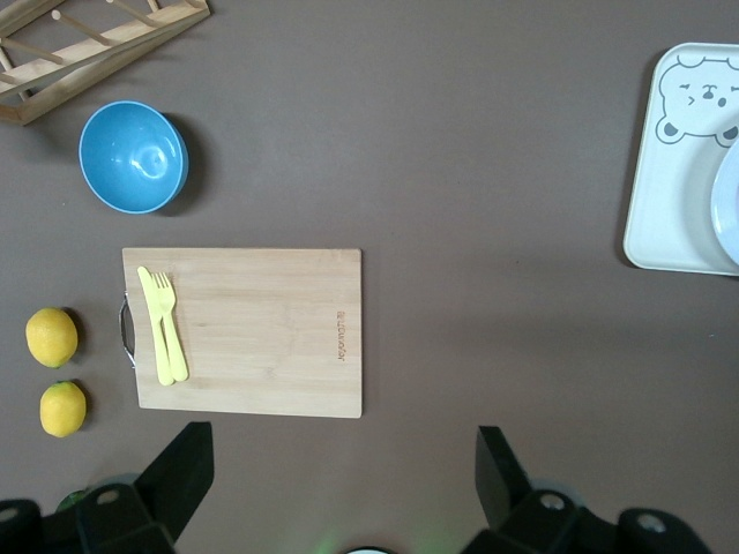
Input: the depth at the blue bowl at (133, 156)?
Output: About 579 mm
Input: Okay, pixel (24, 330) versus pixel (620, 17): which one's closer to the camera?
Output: Pixel (620, 17)
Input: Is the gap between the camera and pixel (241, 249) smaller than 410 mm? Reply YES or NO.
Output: NO
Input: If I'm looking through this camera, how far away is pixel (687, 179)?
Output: About 548 mm
